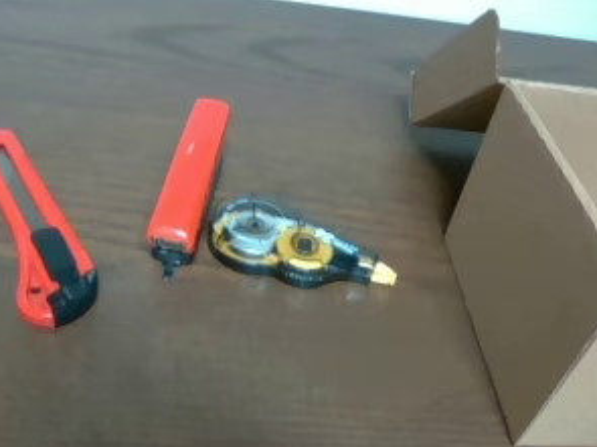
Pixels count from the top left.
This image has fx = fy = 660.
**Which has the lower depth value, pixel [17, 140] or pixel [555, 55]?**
pixel [17, 140]

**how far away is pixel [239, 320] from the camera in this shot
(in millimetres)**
roughly 303 mm

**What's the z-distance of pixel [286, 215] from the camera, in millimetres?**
roughly 339 mm

